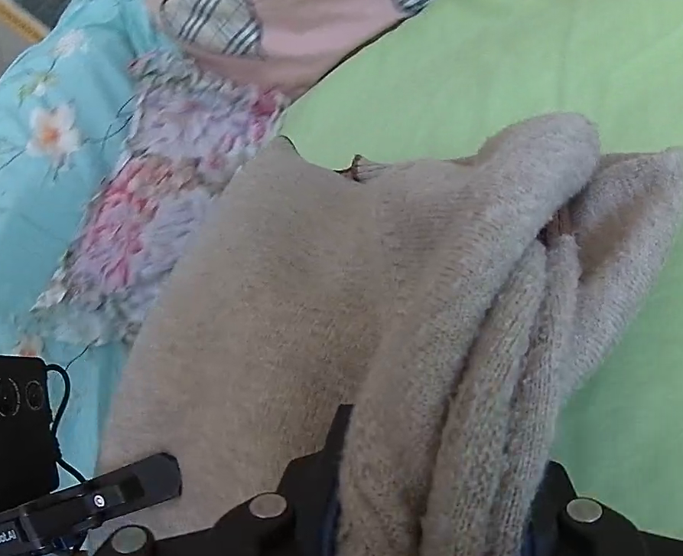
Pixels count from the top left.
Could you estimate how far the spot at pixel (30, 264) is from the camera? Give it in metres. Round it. 0.57
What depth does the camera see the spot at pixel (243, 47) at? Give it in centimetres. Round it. 58
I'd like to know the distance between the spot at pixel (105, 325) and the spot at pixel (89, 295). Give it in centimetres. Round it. 5
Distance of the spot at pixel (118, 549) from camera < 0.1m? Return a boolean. True
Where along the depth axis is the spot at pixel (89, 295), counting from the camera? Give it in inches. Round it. 24
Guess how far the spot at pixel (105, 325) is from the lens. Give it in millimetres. 633
